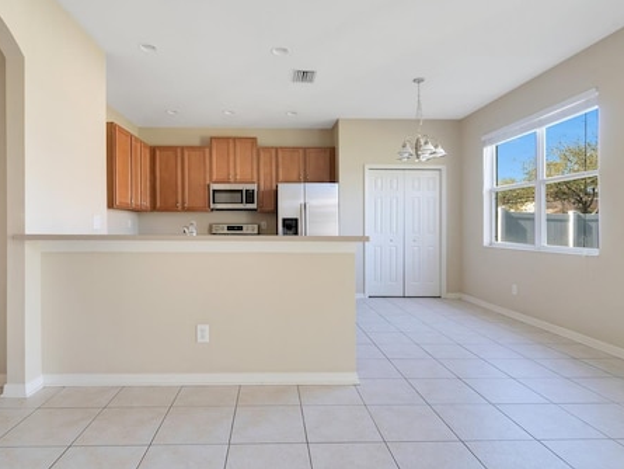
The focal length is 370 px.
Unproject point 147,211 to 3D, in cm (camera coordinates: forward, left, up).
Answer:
(564, 258, 37)

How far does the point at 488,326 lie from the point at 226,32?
3885 mm

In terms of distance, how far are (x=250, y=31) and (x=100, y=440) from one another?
2939 millimetres

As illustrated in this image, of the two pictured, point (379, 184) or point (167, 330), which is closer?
point (167, 330)

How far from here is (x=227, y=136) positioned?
5723 millimetres

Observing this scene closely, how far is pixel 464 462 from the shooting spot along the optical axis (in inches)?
71.3

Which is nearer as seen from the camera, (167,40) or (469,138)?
(167,40)

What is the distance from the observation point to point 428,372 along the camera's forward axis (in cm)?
287

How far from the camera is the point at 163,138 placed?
568cm

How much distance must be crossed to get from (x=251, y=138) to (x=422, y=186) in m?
2.73

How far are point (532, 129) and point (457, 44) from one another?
5.36 feet

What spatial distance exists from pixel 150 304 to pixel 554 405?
2.63 m

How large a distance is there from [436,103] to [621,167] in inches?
89.8

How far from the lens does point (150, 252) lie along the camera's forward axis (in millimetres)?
2467

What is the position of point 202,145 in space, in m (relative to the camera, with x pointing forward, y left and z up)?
(5.77, 1.76, 1.43)

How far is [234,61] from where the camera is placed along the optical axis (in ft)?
11.3

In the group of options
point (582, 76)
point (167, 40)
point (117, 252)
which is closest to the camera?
point (117, 252)

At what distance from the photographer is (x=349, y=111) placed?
520 centimetres

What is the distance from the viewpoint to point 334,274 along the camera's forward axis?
2592 millimetres

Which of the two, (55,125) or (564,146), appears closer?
(55,125)

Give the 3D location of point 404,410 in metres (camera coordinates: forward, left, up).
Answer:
(2.28, -0.54, -1.03)

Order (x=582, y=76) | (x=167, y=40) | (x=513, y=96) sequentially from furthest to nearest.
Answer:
1. (x=513, y=96)
2. (x=582, y=76)
3. (x=167, y=40)

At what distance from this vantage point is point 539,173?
4253mm
